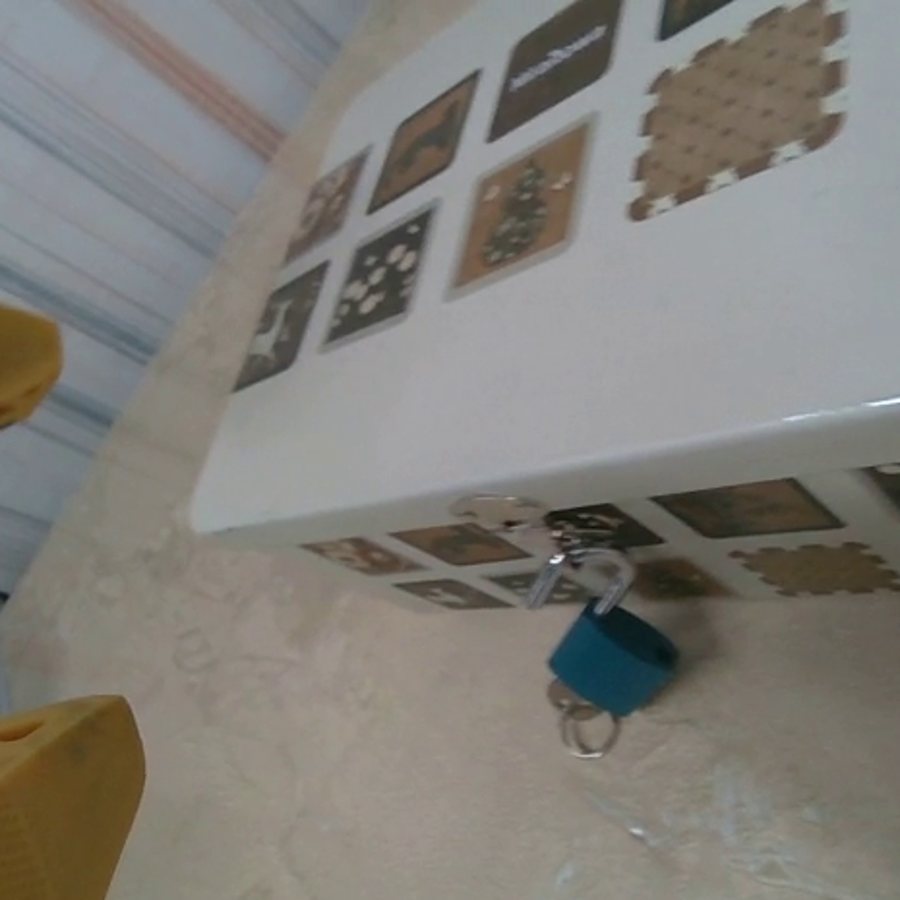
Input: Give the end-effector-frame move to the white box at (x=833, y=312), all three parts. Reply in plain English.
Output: My fingers reach the white box at (x=833, y=312) once I move 4.2 centimeters to the right, 4.4 centimeters up and 3.3 centimeters forward.
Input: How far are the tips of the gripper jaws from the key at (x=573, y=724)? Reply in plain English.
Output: The distance separating the key at (x=573, y=724) from the fingertips is 11.7 centimeters.
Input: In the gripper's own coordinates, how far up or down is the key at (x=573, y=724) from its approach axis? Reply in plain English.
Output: The up/down offset of the key at (x=573, y=724) from the tool axis, in the gripper's frame, is 8.2 centimeters down.
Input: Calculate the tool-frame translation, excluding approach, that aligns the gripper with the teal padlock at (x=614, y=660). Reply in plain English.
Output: The sideways and vertical offset from the gripper's axis to the teal padlock at (x=614, y=660) is 2.1 centimeters to the right and 4.7 centimeters down.
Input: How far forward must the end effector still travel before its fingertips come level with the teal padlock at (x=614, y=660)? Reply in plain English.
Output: The forward distance from the fingertips along the tool axis to the teal padlock at (x=614, y=660) is 6.7 centimeters.
